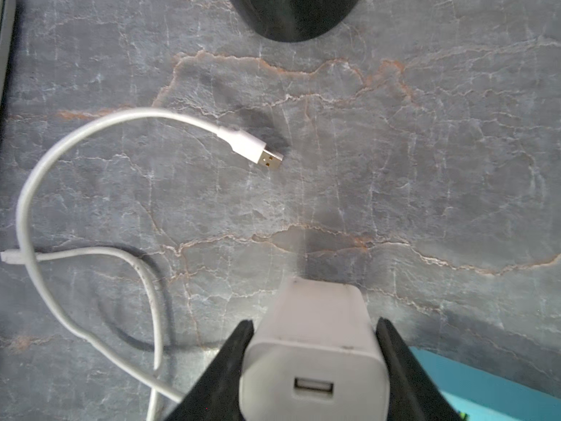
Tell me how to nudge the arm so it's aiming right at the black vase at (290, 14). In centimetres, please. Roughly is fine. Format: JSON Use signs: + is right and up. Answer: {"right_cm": -1, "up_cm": 11}
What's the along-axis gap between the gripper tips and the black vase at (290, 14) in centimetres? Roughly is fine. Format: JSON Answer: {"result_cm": 10}
